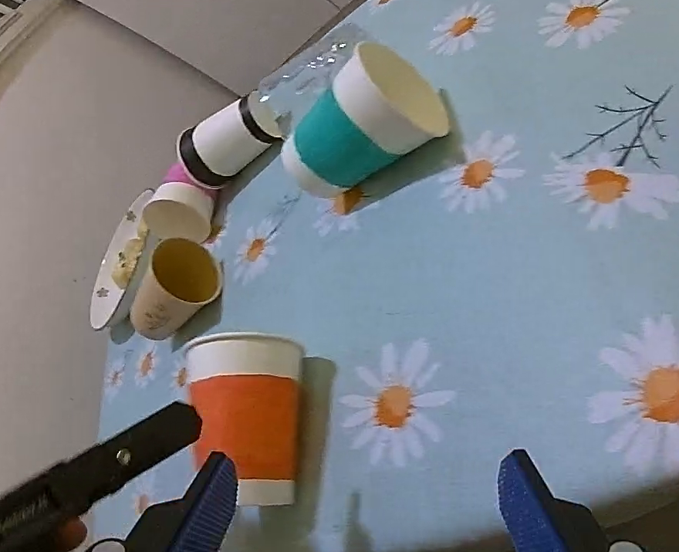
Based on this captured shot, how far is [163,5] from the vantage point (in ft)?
4.413

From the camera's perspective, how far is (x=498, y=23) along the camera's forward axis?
0.947 feet

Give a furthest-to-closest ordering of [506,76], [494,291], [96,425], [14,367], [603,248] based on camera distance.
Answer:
[96,425] > [14,367] > [506,76] > [494,291] > [603,248]

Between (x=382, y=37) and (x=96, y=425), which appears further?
(x=96, y=425)

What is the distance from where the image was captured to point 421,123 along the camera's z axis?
10.04 inches

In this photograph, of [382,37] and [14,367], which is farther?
[14,367]

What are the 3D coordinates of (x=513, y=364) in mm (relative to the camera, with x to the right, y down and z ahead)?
(75, 37, 191)

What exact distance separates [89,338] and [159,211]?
1.864 feet

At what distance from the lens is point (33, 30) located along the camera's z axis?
3.577 ft

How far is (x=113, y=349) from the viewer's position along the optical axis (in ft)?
1.944

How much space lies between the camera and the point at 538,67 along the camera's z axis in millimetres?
246

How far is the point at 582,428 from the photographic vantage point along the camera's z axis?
157 millimetres

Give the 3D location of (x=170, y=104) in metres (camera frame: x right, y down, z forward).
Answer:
(-0.553, -0.577, 1.426)

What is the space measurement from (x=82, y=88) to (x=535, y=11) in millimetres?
1307

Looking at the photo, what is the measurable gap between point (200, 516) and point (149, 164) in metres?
1.308

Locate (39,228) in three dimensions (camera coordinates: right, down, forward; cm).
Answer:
(-65.6, -12.7, 89.0)

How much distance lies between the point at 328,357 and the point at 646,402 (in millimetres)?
180

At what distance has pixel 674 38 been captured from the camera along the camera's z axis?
0.184 metres

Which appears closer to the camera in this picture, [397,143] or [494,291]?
[494,291]

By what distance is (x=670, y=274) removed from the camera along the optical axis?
0.504 feet

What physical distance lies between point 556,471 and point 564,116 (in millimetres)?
175

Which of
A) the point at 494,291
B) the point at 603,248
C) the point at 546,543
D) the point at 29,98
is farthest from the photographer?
the point at 29,98

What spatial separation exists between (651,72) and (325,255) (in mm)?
232
